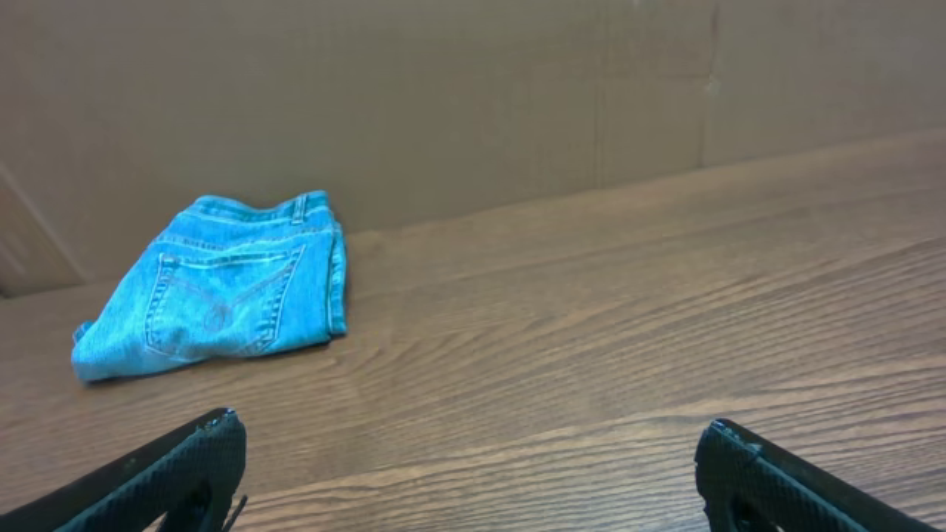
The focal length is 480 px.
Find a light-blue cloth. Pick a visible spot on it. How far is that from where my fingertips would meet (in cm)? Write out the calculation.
Where the fingertips would meet: pixel (470, 437), depth ≈ 9.5 cm
Light-blue cloth: pixel (228, 293), depth ≈ 44.7 cm
Forward = object depth - fingertip depth = 44.7 - 9.5 = 35.2 cm
Right of the fingertips ≈ -23.1 cm
Down from the fingertips ≈ -0.9 cm
Distance = sqrt(forward^2 + right^2 + down^2) = sqrt(35.2^2 + (-23.1)^2 + (-0.9)^2) = 42.1 cm
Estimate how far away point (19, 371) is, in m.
0.454
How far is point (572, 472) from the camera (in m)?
0.277
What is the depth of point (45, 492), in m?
0.321
